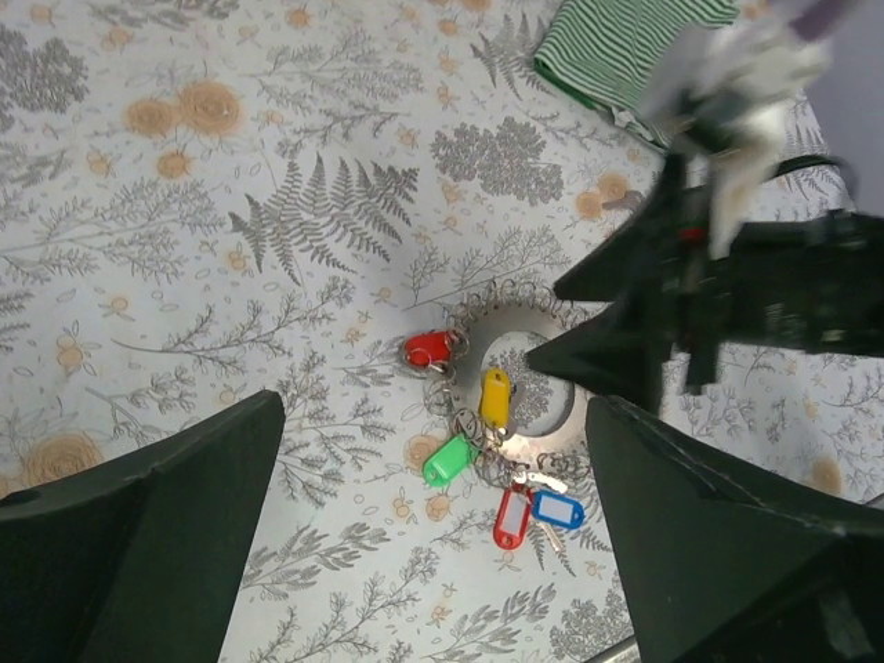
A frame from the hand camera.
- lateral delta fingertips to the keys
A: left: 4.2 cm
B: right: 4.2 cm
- B
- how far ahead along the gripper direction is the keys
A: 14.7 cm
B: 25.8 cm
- A
